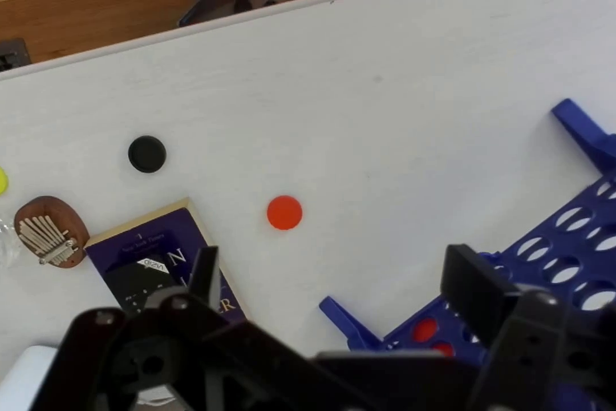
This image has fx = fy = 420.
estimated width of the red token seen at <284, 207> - 32 millimetres
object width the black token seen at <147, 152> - 31 millimetres
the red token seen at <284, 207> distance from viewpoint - 380 millimetres
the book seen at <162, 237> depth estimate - 362 millimetres
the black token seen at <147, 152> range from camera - 362 millimetres
